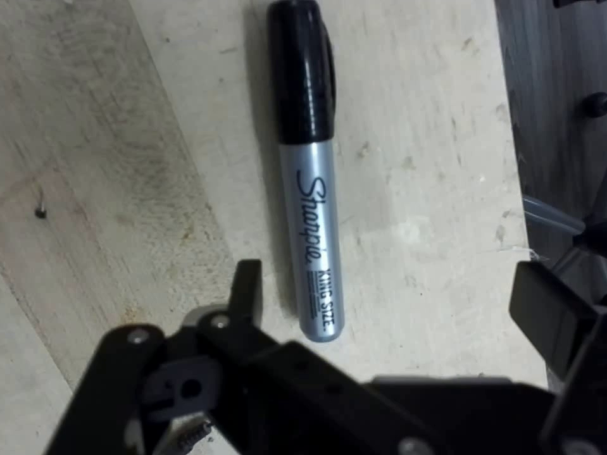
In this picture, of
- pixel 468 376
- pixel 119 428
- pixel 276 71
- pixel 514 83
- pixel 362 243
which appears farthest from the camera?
pixel 514 83

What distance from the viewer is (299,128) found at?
0.174 meters

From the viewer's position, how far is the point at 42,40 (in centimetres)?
17.0

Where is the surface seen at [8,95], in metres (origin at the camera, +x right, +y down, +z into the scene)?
(-0.111, -0.050, 0.174)

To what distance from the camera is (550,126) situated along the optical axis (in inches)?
44.84

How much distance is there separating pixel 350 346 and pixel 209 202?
10.0 centimetres

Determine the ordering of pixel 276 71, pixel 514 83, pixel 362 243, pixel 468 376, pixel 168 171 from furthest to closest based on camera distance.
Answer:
pixel 514 83 > pixel 468 376 > pixel 362 243 > pixel 168 171 > pixel 276 71

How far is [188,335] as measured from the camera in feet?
0.377

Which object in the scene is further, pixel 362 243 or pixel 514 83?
pixel 514 83

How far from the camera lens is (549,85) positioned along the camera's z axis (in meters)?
1.103

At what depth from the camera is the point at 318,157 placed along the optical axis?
178 millimetres

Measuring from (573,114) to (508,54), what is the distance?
235 mm

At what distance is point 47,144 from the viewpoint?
18.2cm

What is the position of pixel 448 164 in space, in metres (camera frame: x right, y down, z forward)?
(0.064, -0.028, 0.206)

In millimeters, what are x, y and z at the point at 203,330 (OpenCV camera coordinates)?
(-24, 25, 111)

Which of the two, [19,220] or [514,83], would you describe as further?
[514,83]

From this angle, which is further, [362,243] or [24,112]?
[362,243]

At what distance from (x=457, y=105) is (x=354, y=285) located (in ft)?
0.304

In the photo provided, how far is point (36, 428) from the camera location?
223mm

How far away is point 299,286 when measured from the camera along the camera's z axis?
202mm

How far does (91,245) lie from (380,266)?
5.08 inches

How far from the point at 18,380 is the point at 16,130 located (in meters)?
0.115

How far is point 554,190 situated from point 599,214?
0.117 meters
